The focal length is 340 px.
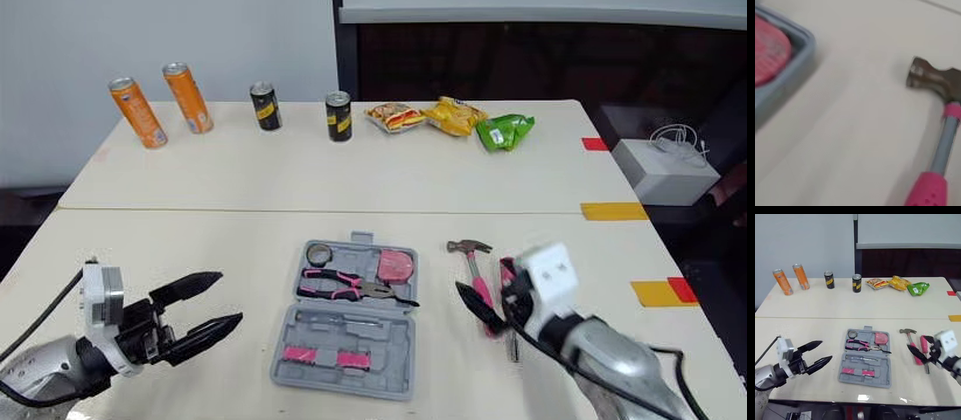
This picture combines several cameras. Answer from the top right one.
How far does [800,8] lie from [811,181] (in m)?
0.140

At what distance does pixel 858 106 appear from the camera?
21.2cm

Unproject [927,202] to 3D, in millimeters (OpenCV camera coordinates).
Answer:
(34, 49, 173)

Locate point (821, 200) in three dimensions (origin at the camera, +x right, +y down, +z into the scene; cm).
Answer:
(-1.9, 5.0, 17.9)

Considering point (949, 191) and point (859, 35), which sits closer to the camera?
point (949, 191)

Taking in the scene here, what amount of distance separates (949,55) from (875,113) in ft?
0.249

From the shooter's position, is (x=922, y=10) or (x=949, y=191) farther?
(x=922, y=10)

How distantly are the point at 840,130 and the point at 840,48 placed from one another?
0.066 metres

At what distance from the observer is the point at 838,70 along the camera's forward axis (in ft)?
0.745

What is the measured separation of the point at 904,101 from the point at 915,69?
0.022m

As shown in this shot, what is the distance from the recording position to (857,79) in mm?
224

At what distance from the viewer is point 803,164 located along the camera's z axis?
0.188m

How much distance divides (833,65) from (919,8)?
0.310 ft

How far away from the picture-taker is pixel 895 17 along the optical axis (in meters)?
0.264

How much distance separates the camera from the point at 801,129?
20.0cm

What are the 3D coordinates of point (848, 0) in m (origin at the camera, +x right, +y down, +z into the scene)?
(-0.007, -0.083, 0.272)

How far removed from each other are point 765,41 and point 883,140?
0.312 feet

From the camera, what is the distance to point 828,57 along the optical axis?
233 mm

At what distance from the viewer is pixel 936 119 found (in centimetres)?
21.4

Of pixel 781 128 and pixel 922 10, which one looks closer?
pixel 781 128

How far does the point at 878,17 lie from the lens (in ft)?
0.861
